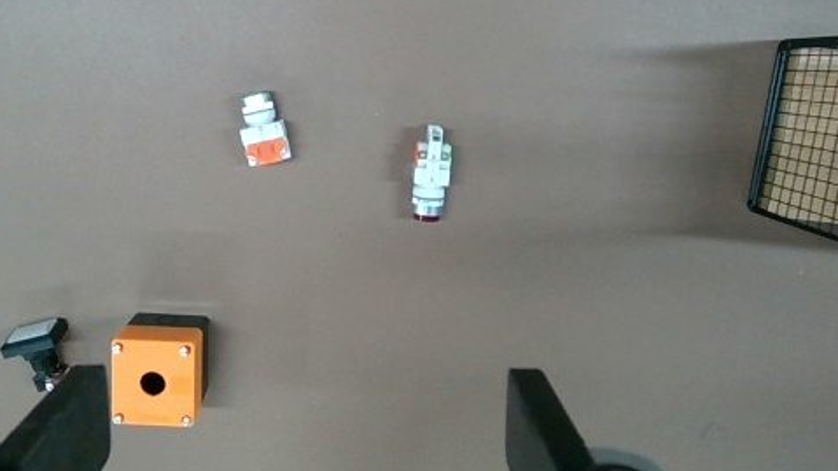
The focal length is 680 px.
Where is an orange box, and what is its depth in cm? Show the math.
Pixel: (160, 354)
Endpoints: (157, 424), (161, 314)
Apparent size = √((161 - 157)² + (424 - 314)²) = 110 px
True size ≈ 9.7 cm
Distance from the camera = focal length · true size / apparent size = 680 · 9.7 / 110 = 60.0 cm
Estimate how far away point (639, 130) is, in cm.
61.6
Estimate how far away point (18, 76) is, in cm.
60.5
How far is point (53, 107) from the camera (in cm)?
60.9
